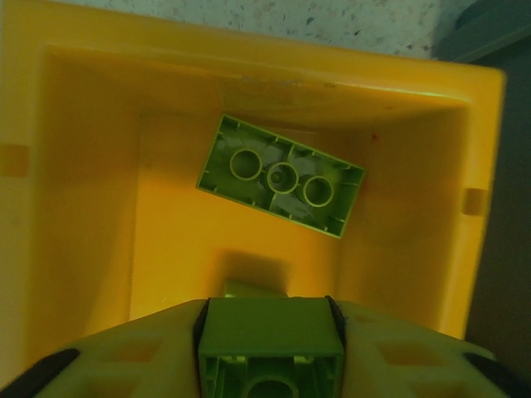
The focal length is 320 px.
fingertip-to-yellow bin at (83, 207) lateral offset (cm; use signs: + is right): -5.4
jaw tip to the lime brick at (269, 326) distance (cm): 1.7
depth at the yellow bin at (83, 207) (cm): 9.2
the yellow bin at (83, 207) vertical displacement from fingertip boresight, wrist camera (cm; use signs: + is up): 2.9
